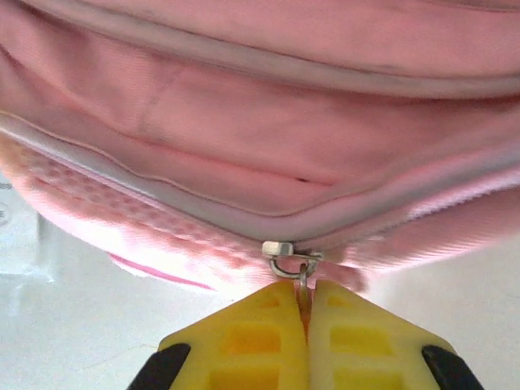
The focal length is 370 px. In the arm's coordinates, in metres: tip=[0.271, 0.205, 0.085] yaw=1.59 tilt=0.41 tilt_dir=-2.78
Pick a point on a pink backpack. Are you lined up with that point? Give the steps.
Pink backpack: at (379, 111)
Where the gripper would land: (318, 267)
Gap right in the picture ≈ 0.020 m
Gap up in the picture ≈ 0.052 m
Picture right, in the arm's axes = (cos(yaw), sin(yaw)) = (cos(1.59), sin(1.59)) = (-0.019, 1.000)
Picture up, in the arm's axes = (-sin(yaw), cos(yaw)) = (-1.000, -0.019)
Move = gap right × picture right + gap up × picture up = 0.020 × (-0.019, 1.000) + 0.052 × (-1.000, -0.019) = (-0.052, 0.019) m
New position = tip + move = (0.271, 0.205) + (-0.052, 0.019) = (0.219, 0.224) m
Length of the move = √((-0.052)² + 0.019²) = 0.055 m
Lined up (within 0.02 m)? 0.055 ≥ 0.02, so no
